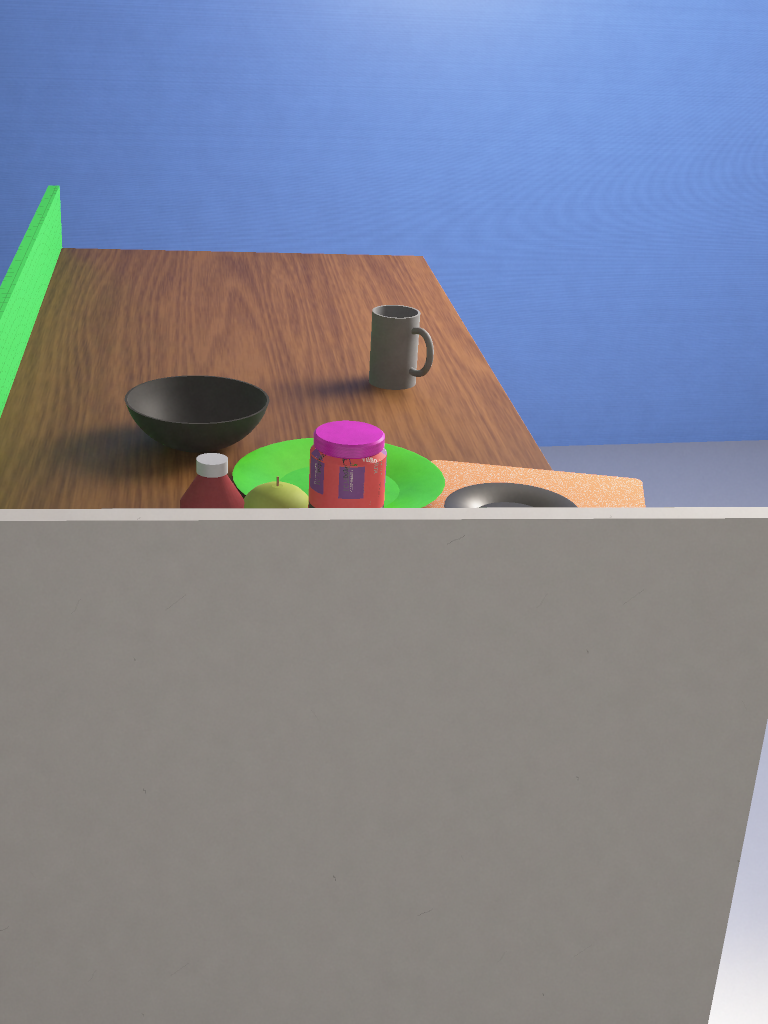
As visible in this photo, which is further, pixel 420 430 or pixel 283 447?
pixel 420 430

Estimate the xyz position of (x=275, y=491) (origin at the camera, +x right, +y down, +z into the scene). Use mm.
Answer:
(-112, -21, 1425)

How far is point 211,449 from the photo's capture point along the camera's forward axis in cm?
168.9

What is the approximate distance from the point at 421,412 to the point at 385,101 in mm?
2069

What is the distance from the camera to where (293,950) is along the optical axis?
44.67 inches

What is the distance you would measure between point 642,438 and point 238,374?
8.289ft

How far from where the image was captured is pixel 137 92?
356.7 cm

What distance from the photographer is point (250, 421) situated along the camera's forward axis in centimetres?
167.5

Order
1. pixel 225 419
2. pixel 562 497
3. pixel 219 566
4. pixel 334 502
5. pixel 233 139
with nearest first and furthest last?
pixel 219 566
pixel 334 502
pixel 562 497
pixel 225 419
pixel 233 139

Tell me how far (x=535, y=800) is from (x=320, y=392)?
942 millimetres

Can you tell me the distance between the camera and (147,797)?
3.461 feet

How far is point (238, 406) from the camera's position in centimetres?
178.0

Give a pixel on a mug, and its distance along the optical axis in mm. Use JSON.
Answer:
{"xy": [397, 347], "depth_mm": 1931}

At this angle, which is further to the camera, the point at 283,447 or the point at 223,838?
the point at 283,447

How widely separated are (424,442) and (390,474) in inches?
5.47

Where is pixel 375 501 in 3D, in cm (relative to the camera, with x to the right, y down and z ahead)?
(-0.8, -1.0, 137.9)

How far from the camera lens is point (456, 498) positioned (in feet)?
5.178

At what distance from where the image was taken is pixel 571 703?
1.068m
